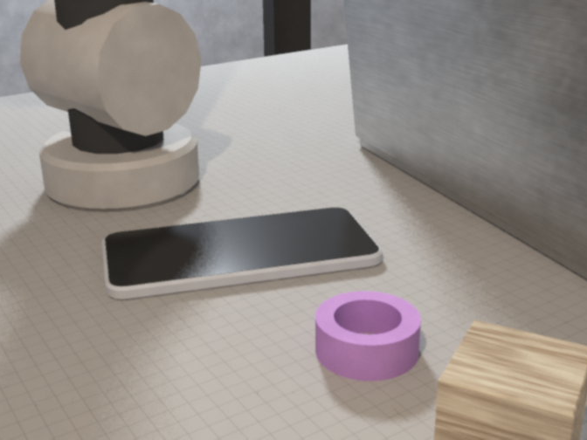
I want to know how far the phone seen at x=235, y=252 is from the camera. Roughly is fine. Don't use digits.
Answer:
forty-six centimetres
So is pixel x=535, y=19 further from the camera than 50 centimetres, would you say? Answer yes or no.
Answer:
no
Which one's nearer, pixel x=455, y=185 or pixel x=543, y=76?
Answer:
pixel x=543, y=76
